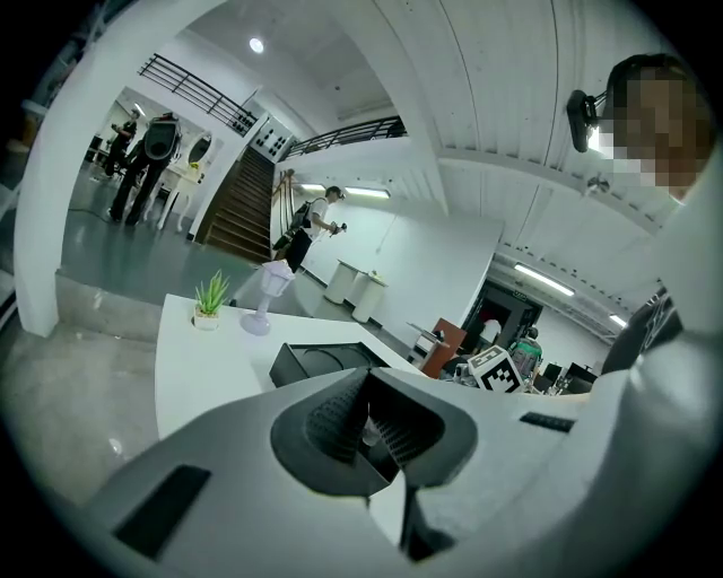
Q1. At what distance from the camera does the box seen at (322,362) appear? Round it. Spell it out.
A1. thirty centimetres

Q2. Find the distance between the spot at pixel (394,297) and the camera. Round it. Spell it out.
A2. two hundred ninety-seven centimetres

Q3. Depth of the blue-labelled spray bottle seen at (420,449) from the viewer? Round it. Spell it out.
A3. blue-labelled spray bottle not visible

